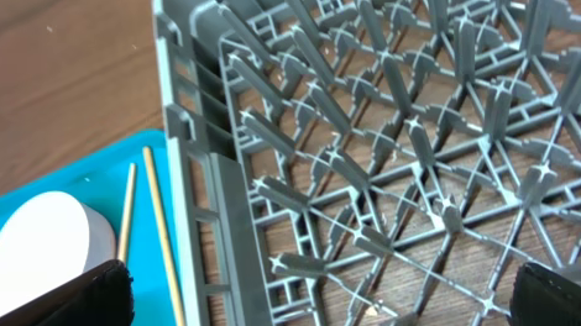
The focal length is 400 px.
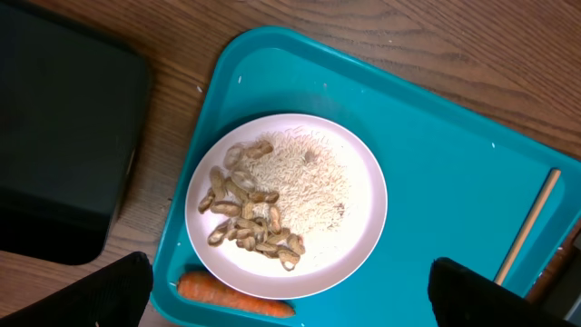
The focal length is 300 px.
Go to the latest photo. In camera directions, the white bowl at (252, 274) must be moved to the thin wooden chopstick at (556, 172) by 0.322 metres to the right, 0.101 metres up and 0.015 metres forward.
